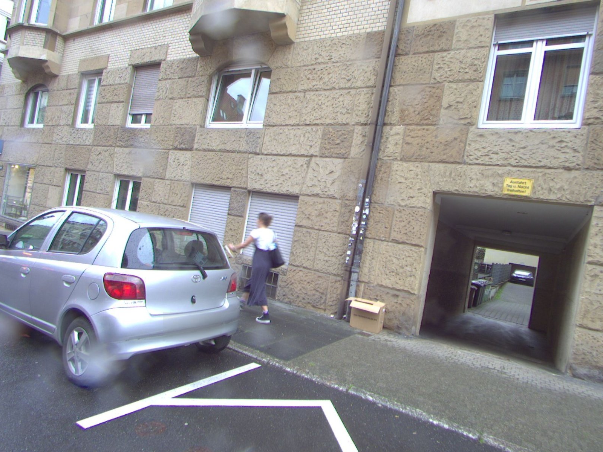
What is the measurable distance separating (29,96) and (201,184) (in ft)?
36.1

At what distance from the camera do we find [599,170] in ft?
16.1

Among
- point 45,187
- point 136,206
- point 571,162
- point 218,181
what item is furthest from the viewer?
point 45,187

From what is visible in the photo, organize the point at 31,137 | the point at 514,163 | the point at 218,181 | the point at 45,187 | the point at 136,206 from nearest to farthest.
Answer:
the point at 514,163 → the point at 218,181 → the point at 136,206 → the point at 45,187 → the point at 31,137

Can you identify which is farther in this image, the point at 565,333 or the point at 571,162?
the point at 565,333

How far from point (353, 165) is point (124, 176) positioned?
24.5 feet

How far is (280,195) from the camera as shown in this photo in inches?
315

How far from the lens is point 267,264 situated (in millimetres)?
5881

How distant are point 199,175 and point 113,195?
3775 millimetres

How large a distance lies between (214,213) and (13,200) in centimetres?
1162

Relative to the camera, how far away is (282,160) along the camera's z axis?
7882mm

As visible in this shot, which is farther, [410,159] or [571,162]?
[410,159]

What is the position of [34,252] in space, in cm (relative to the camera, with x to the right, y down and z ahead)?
(-306, 30, 443)

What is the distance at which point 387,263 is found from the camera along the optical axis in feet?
20.9

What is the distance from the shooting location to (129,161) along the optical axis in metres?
11.0

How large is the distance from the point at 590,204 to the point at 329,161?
4.23 m

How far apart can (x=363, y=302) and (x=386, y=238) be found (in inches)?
45.0

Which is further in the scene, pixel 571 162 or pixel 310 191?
pixel 310 191

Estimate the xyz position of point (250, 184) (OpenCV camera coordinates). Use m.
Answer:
(-1.11, -0.88, 8.29)

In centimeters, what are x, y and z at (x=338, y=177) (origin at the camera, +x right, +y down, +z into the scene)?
(72, -89, 709)

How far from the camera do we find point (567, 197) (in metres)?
5.08

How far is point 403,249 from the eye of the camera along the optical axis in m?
6.27

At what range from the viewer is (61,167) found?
1310 cm
